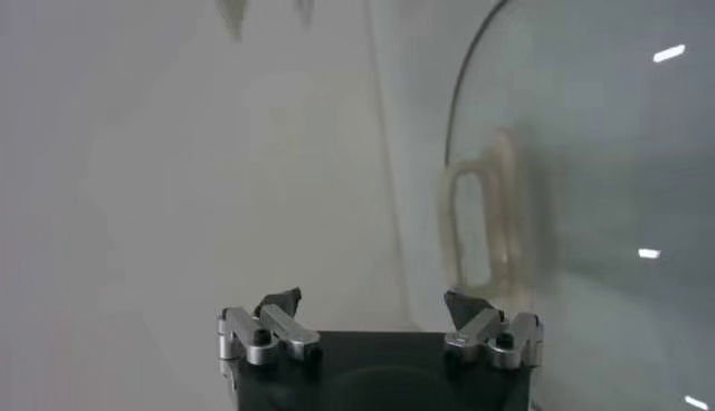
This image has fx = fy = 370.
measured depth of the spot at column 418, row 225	50.7 centimetres
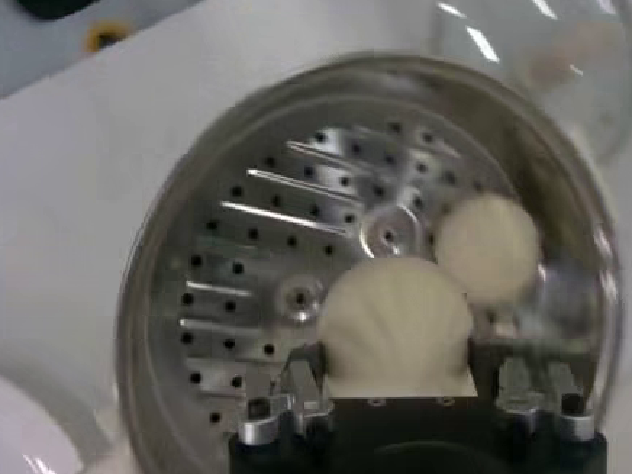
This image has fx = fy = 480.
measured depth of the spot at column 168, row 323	29.7 centimetres
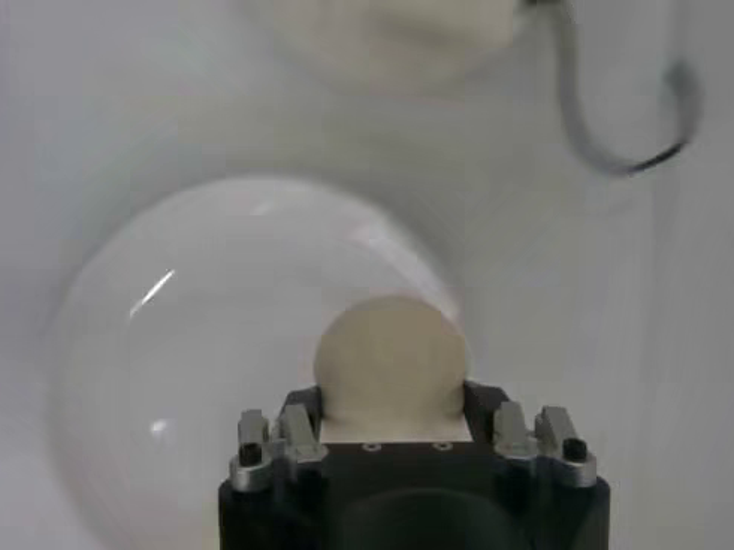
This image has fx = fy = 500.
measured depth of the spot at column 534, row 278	42.8 centimetres
